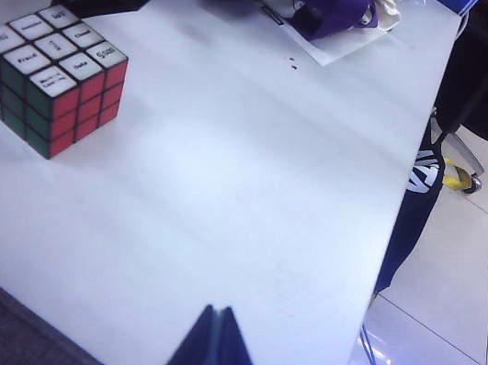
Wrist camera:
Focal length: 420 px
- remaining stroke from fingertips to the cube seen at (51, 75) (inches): 5.7
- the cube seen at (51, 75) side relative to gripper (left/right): left
